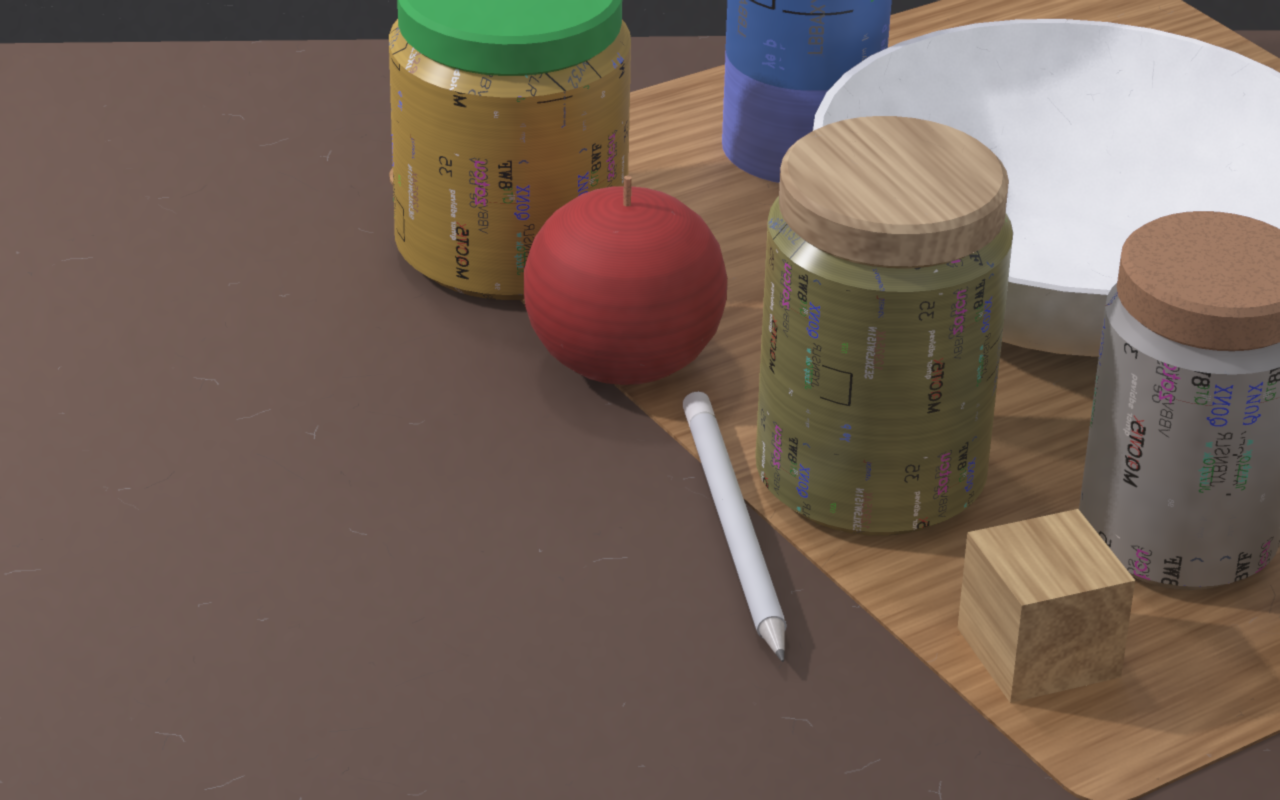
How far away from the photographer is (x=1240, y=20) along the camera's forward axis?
8.950 ft

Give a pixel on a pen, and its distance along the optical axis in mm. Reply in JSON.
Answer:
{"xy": [736, 522], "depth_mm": 926}

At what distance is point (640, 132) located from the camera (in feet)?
3.75

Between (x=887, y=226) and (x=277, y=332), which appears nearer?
(x=887, y=226)

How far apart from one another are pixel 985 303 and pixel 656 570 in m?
0.13

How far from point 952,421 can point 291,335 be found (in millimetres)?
244

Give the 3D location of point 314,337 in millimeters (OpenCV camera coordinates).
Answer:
(-111, -21, 1024)

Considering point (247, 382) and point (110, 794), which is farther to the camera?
point (247, 382)

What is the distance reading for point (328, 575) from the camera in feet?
3.01

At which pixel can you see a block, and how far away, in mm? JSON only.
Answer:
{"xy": [1045, 605], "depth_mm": 854}

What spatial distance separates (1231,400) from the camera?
87.0 centimetres

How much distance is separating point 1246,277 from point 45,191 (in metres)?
0.46

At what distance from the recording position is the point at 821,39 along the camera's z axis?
1077 millimetres

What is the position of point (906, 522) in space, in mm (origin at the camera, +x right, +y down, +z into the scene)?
(83, 38, 927)

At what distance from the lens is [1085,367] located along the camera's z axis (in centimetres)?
101.6

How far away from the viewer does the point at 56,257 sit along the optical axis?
1.06 m

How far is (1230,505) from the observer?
2.927 ft

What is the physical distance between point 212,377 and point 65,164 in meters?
0.16

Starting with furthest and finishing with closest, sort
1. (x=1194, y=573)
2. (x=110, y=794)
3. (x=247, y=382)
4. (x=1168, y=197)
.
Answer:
1. (x=1168, y=197)
2. (x=247, y=382)
3. (x=1194, y=573)
4. (x=110, y=794)
